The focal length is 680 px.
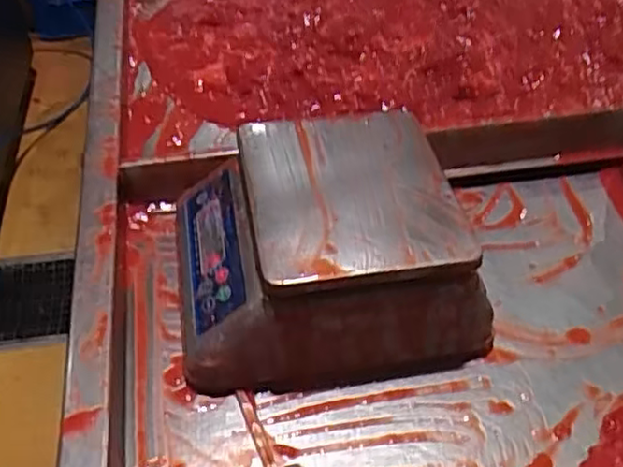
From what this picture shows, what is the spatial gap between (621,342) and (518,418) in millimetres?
150

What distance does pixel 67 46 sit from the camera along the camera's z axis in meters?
2.588

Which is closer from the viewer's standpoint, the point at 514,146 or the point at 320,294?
the point at 320,294

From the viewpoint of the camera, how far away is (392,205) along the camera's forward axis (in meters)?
0.608

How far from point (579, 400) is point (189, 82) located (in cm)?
65.7

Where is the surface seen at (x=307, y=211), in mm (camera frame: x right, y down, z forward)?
(-4, -20, 605)

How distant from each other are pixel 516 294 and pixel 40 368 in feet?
3.855

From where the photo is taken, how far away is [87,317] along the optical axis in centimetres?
62.1

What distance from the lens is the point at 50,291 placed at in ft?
5.682

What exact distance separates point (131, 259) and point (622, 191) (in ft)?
1.911

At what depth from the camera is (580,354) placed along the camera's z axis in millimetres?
654

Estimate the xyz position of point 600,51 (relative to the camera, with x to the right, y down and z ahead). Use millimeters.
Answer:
(427, -268, 1010)

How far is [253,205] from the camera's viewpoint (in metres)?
0.617

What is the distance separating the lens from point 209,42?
3.324 feet

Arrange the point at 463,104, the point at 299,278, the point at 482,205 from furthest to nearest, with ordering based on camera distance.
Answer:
the point at 463,104, the point at 482,205, the point at 299,278

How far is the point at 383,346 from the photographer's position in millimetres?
608

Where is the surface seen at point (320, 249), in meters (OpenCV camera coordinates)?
(0.007, 0.013, 0.562)

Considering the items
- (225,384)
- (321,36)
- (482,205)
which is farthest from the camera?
(321,36)

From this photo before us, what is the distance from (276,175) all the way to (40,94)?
1894 mm

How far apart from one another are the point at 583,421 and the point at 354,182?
29.5 centimetres

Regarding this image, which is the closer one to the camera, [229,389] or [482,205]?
[229,389]

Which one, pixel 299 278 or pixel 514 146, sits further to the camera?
pixel 514 146

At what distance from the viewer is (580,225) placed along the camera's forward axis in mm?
782
